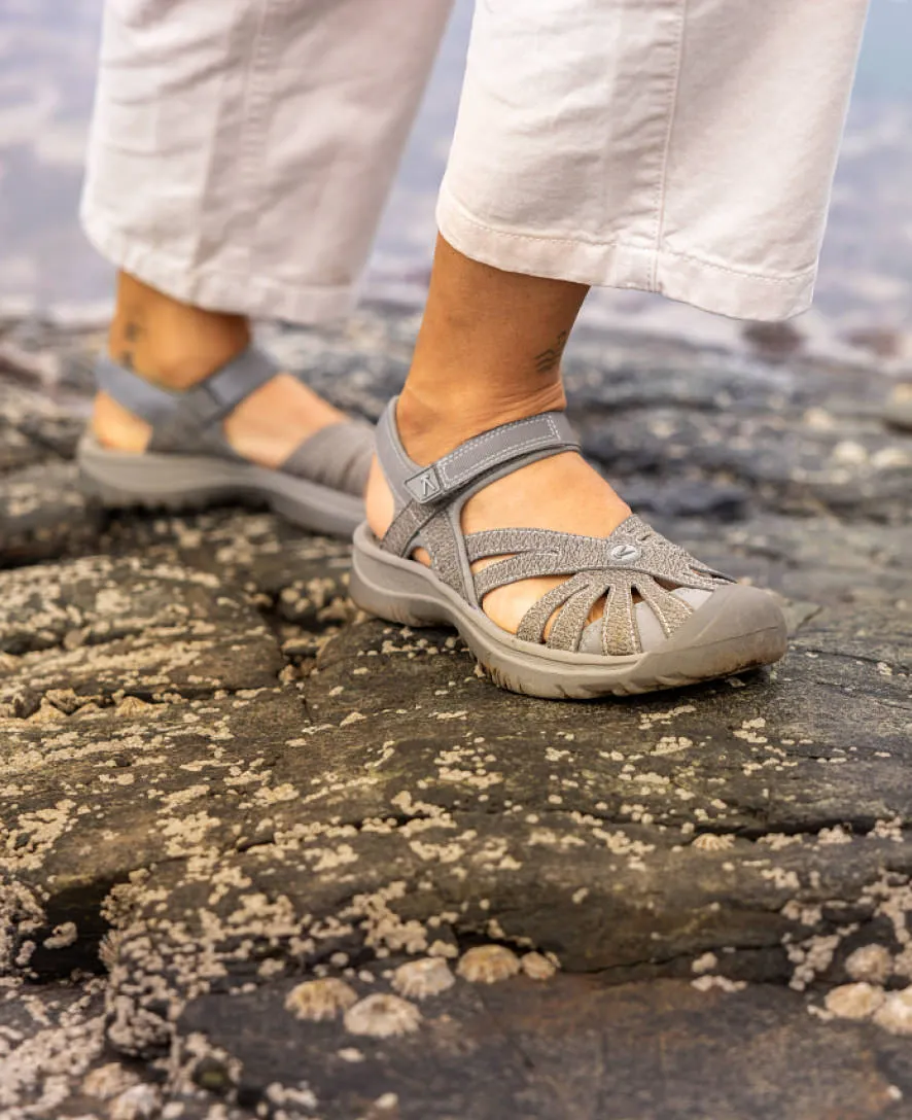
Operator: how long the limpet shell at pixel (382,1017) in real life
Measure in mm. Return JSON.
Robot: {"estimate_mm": 34}
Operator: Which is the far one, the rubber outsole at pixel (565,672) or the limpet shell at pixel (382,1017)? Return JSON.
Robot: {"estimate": "rubber outsole"}
